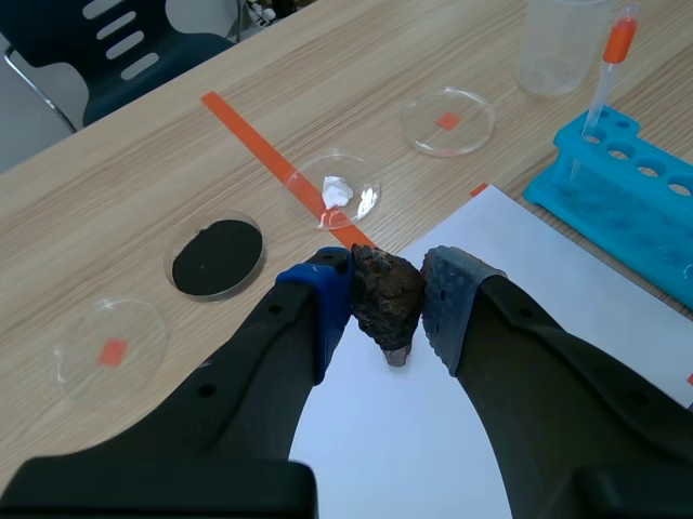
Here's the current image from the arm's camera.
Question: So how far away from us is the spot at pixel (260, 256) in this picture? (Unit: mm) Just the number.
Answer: 358

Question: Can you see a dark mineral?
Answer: yes

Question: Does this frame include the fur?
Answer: no

